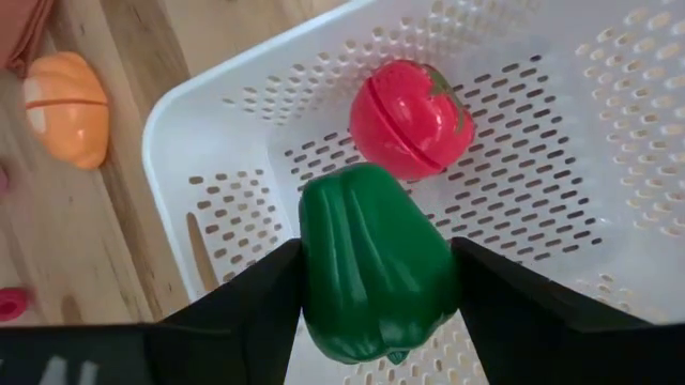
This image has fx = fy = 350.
Prompt: Taking 30 cm as the threshold, is the red tomato located at <410, 116> beyond it from the camera? Answer in JSON.
Response: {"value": false}

Prompt: Depth estimate for the tub located at <171, 118>, please. [centimeters] Answer in JSON.
Response: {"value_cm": 12.9}

Prompt: I'm wondering how far the tub located at <171, 118> is from point <435, 99>. [centimeters] Answer in JSON.
Response: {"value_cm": 10.1}

Prompt: How much distance lies between point <551, 277> and the red tomato located at <410, 116>, point to point (centimeters)? Answer in JSON.
Response: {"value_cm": 12.2}

